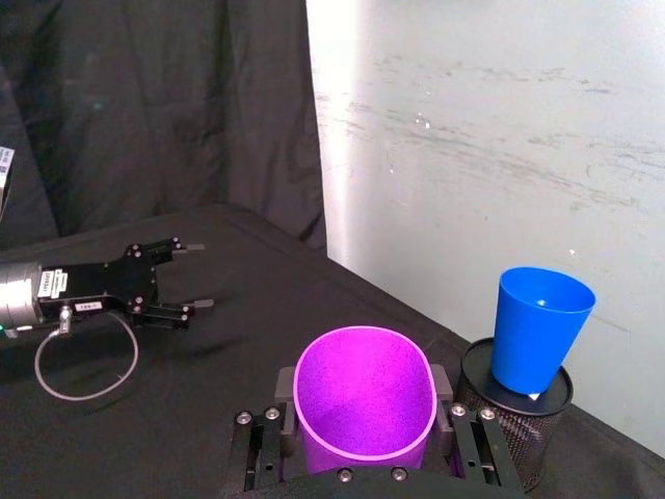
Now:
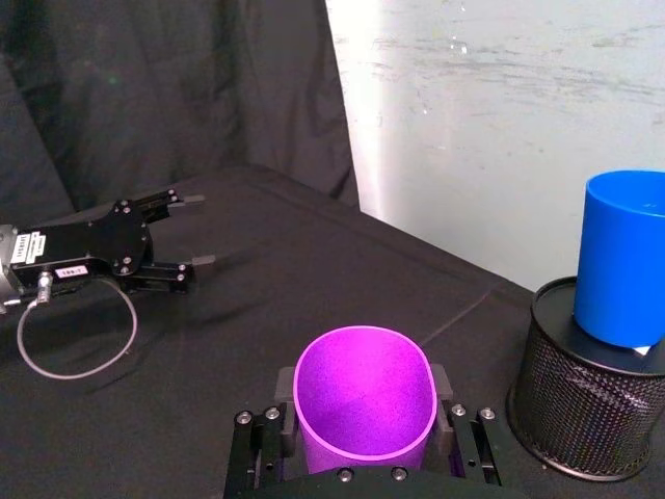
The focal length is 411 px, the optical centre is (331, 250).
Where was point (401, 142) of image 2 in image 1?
[368, 194]
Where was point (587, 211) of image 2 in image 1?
[500, 298]
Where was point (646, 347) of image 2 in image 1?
[536, 394]
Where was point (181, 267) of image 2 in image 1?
[185, 309]
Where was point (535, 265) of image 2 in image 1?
[478, 314]
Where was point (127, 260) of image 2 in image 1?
[139, 300]
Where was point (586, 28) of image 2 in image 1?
[523, 127]
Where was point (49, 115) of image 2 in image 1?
[47, 146]
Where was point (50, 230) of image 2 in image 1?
[71, 268]
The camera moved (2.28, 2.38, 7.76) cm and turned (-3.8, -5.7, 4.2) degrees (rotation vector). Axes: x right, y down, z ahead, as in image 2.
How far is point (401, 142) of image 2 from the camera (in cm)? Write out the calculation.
In image 1: (368, 194)
Lens distortion: small
Corrected for the turn = (368, 194) rotated by (3.8, 5.7, -4.2) degrees = (405, 161)
Disparity in y = 161 - 142 = 19 px
Pixels from centre = 161 - 250 = -89 px
Depth = (focal length · move down - pixels from centre · move ahead) / disparity = (411 · 2.38 - (-89) · 7.76) / 19 = (978.18 - (-690.64)) / 19 = 1668.82 / 19 = 87.8 cm
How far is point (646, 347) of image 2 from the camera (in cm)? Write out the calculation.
In image 1: (536, 394)
Lens distortion: small
Corrected for the turn = (536, 394) rotated by (3.8, 5.7, -4.2) degrees = (595, 354)
Disparity in x = 595 - 646 = -51 px
Pixels from centre = 595 - 331 = 264 px
Depth = (focal length · move right - pixels from centre · move ahead) / disparity = (411 · 2.28 - 264 · 7.76) / (-51) = (937.08 - 2048.64) / (-51) = -1111.56 / (-51) = 21.8 cm
